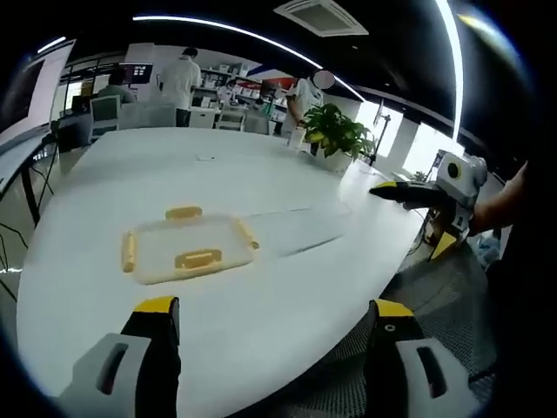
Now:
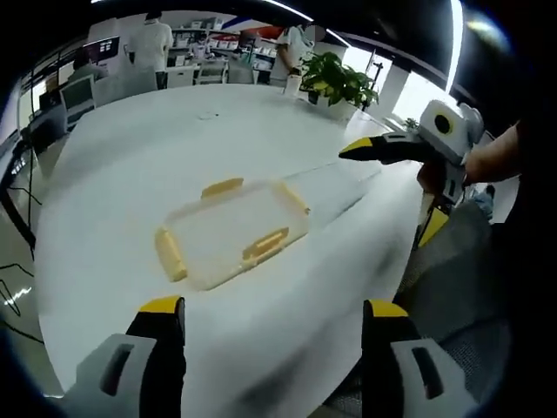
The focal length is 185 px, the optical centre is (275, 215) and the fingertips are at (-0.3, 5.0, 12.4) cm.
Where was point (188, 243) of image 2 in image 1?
[145, 248]
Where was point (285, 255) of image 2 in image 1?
[220, 275]
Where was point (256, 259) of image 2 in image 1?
[188, 270]
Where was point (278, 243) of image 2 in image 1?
[210, 262]
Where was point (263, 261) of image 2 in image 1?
[198, 276]
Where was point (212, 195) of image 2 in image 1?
[175, 218]
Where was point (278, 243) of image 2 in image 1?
[212, 263]
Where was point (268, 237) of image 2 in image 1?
[197, 253]
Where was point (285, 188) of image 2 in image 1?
[239, 223]
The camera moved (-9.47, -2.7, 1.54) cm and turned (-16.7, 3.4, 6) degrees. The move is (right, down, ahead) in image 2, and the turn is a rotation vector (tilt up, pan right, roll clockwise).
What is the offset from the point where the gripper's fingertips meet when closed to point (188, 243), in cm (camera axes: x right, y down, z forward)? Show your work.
Match in image 1: (145, 248)
Lens distortion: too large to triangulate
Estimated depth ≈ 19.6 cm
Right of the camera ≈ -10.2 cm
Down from the camera ≈ 3.2 cm
From the fingertips = (right, down, depth) - fingertips = (-10.2, 3.2, 19.6) - (-0.3, 5.0, 12.4) = (-9.9, -1.8, 7.2) cm
Between the fingers? no
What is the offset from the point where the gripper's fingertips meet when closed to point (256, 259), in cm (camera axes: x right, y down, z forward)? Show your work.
Match in image 1: (188, 270)
Lens distortion: too large to triangulate
Estimated depth ≈ 19.2 cm
Right of the camera = (x - centre x) × depth / focal length = (256 - 275) × 19.2 / 185 = -2.0 cm
Down from the camera = (y - centre y) × depth / focal length = (259 - 215) × 19.2 / 185 = 4.6 cm
From the fingertips = (right, down, depth) - fingertips = (-2.0, 4.6, 19.2) - (-0.3, 5.0, 12.4) = (-1.7, -0.4, 6.8) cm
Between the fingers? no
